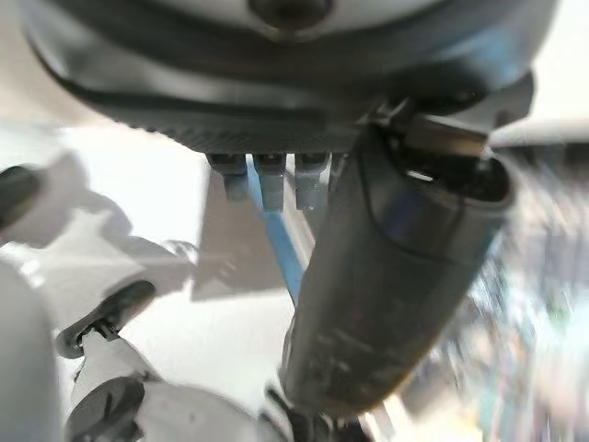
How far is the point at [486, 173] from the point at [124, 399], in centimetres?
35.6 centimetres
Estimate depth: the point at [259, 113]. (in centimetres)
Estimated at 5.5 centimetres.
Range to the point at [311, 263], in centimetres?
The depth is 7.2 centimetres.
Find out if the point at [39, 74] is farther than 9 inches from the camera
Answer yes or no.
No
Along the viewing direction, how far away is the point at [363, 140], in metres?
Around 0.052 metres.
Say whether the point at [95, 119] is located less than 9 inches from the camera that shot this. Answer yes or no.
Yes
